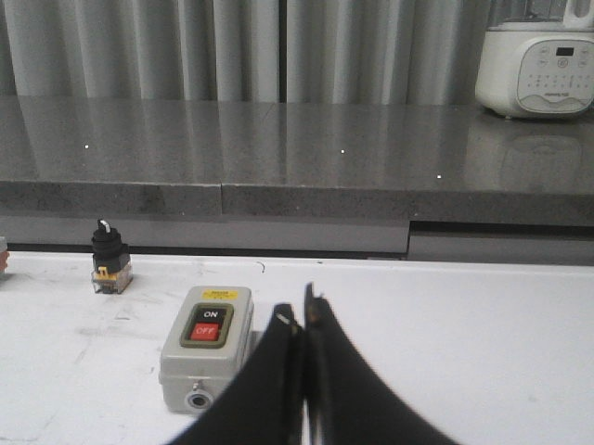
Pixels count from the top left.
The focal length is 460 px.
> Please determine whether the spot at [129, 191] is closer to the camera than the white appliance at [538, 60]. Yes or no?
Yes.
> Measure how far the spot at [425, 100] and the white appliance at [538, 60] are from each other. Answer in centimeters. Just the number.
33.4
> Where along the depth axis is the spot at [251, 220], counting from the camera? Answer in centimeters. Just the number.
54.9
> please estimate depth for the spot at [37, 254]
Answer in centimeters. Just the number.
56.6
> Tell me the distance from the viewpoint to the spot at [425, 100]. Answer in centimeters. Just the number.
111.5
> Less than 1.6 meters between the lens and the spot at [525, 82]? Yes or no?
Yes.
